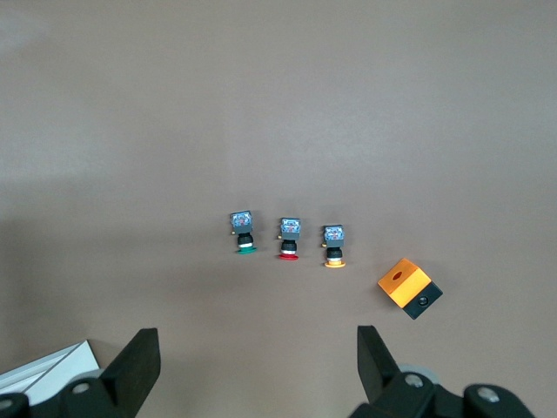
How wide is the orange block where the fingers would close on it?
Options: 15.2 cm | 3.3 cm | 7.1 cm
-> 7.1 cm
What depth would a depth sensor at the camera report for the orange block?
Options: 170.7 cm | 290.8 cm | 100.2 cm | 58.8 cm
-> 58.8 cm
